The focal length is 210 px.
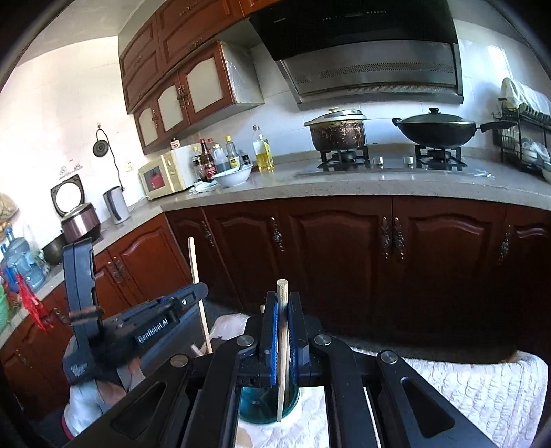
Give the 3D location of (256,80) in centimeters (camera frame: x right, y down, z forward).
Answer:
(-12.5, -96.3, 96.8)

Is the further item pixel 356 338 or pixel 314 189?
pixel 356 338

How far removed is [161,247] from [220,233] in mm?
458

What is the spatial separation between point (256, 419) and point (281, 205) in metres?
0.631

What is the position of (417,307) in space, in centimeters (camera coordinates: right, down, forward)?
(53.2, 23.8, 65.1)

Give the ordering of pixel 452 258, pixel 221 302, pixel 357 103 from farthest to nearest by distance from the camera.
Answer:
pixel 221 302
pixel 357 103
pixel 452 258

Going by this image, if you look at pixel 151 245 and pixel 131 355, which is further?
pixel 151 245

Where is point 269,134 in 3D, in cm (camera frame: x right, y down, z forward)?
(-4.6, -66.7, 116.1)

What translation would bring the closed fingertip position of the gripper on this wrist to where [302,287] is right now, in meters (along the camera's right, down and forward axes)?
(0.108, 0.146, 0.764)

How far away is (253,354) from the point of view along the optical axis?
7.9 cm

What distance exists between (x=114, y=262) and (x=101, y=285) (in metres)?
0.147

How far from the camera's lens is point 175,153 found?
1.135 metres

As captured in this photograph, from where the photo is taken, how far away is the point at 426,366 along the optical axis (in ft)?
0.860

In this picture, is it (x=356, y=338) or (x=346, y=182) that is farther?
(x=356, y=338)

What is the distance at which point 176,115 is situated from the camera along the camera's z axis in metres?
1.050

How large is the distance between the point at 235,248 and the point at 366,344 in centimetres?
77.3

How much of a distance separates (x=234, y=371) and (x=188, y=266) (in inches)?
54.15

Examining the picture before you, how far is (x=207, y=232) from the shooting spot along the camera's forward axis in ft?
3.312

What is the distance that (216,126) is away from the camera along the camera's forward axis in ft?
4.245

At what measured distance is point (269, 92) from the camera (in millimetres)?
1013

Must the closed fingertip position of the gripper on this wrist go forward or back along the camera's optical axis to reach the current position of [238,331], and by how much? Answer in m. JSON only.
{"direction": "forward", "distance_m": 0.354}

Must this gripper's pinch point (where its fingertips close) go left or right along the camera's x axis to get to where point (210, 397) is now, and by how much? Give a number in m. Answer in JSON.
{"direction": "left", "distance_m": 0.022}

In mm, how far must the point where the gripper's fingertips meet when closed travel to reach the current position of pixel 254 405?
276

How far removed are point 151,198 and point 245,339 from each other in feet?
5.513

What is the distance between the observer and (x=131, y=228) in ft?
3.129

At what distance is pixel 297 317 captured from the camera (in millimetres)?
100

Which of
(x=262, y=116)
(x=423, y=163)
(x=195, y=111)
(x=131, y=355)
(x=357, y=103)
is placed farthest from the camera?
(x=262, y=116)
